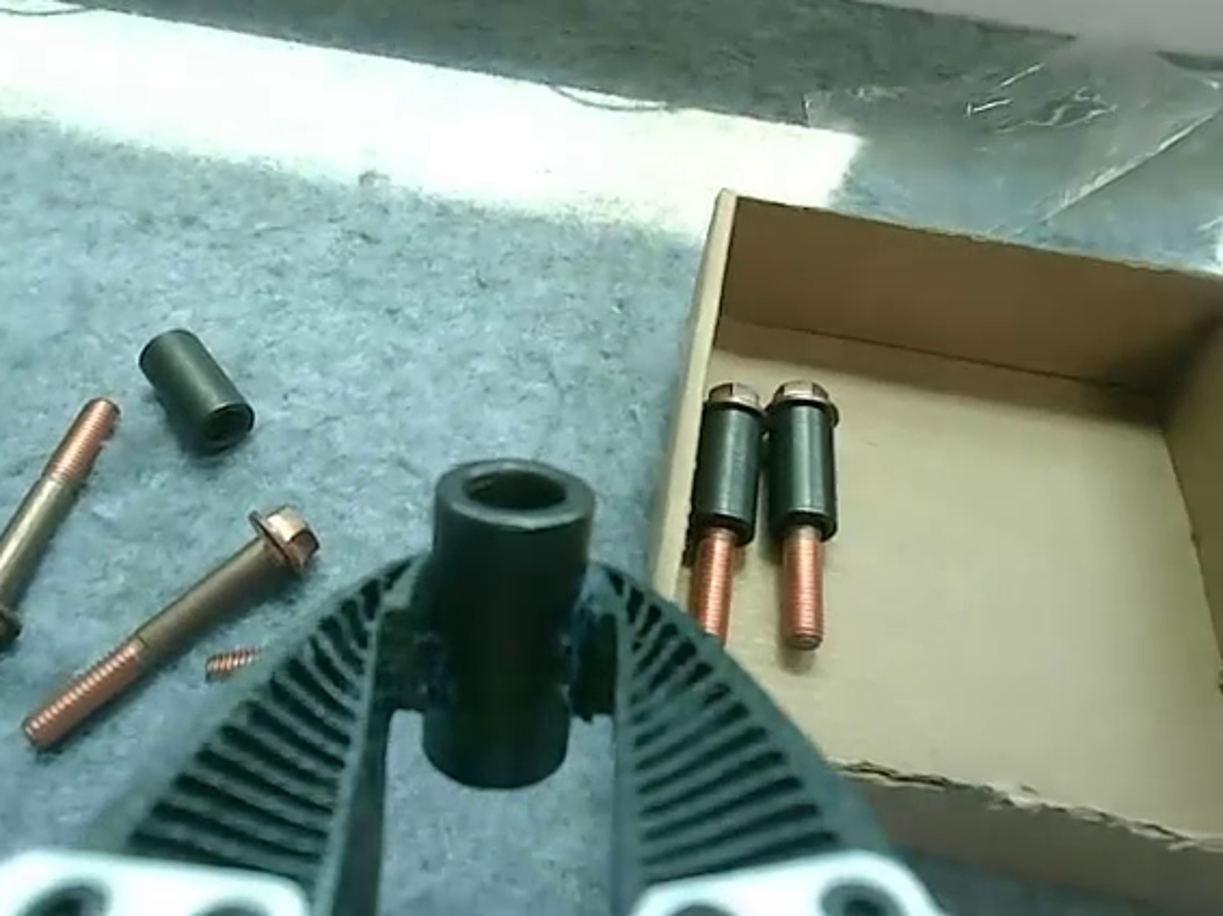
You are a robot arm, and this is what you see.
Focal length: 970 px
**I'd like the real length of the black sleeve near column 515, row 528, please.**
4.0 centimeters end to end.

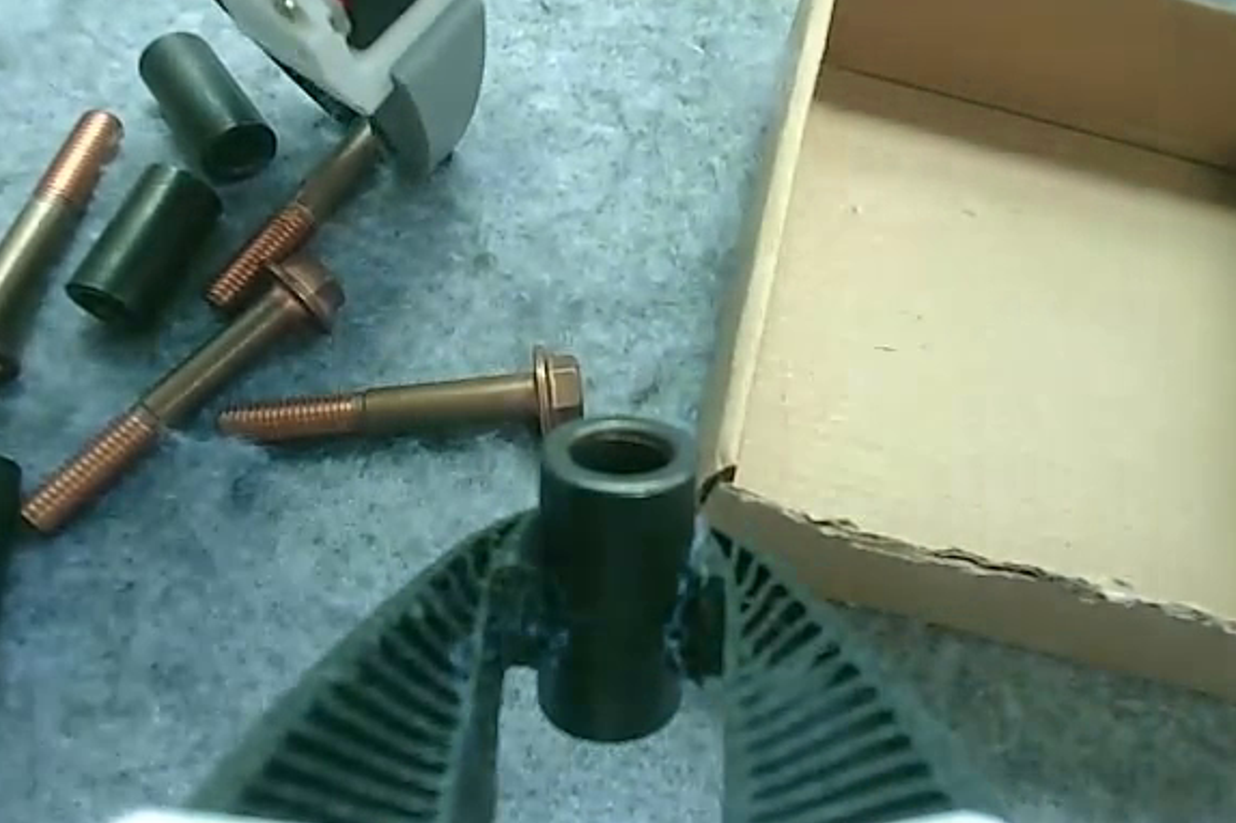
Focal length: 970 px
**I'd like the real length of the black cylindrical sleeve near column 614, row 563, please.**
3.9 centimeters end to end.

